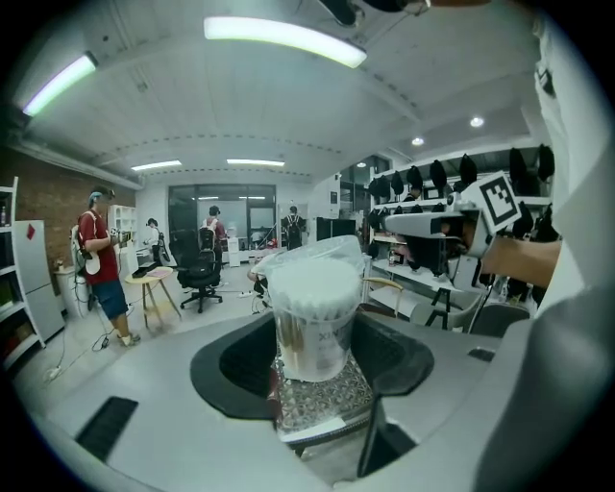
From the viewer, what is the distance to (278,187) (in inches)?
182.00

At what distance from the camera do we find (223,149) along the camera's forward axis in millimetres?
2571

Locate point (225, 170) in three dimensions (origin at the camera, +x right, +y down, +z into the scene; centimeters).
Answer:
(-263.1, -228.0, 379.4)

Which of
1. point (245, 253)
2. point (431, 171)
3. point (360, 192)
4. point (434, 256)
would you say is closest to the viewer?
point (434, 256)

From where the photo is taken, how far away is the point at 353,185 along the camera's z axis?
5954 millimetres

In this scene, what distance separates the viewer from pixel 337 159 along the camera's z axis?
134.41 inches

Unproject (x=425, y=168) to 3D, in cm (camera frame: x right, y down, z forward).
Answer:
(123.3, -82.5, 122.6)

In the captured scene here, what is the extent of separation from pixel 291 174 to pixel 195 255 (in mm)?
3890

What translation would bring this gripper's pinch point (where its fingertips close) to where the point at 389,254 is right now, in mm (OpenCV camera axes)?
(1041, 73, 1694)

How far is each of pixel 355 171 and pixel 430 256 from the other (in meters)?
6.843

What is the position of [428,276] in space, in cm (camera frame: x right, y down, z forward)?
(130.5, 35.3, 134.8)

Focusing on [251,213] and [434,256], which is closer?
[434,256]

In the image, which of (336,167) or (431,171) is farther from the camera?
(336,167)

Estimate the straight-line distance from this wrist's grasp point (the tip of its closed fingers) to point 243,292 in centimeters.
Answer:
276.8

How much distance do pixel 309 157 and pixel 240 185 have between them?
2503 mm

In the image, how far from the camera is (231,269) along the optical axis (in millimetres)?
3739

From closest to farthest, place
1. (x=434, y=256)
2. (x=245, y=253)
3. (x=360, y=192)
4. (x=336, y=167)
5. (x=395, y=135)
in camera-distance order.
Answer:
(x=434, y=256), (x=395, y=135), (x=336, y=167), (x=245, y=253), (x=360, y=192)

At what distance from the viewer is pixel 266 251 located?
177.68 inches

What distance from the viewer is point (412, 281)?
2.009 m

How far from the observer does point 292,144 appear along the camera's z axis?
2720mm

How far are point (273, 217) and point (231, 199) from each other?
153.5cm

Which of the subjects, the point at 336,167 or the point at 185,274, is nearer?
the point at 185,274

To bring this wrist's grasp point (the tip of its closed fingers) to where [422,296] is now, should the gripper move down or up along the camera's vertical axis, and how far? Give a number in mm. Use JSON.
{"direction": "down", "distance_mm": 724}

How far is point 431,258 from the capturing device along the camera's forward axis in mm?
196

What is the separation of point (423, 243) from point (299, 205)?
15.572 feet

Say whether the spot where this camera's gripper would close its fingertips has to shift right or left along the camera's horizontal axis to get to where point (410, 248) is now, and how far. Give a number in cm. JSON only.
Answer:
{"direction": "right", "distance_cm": 15.3}

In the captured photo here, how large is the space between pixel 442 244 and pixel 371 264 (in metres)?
2.013
